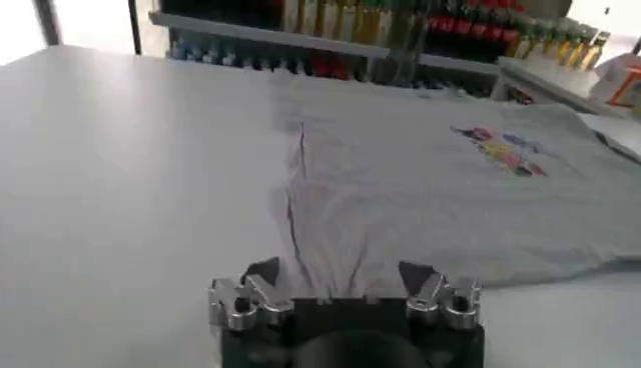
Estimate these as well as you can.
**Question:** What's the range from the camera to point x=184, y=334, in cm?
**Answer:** 18.4

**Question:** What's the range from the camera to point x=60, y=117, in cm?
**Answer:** 35.2

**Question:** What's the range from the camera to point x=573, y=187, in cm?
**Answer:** 41.7

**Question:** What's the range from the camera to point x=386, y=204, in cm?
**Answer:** 31.6

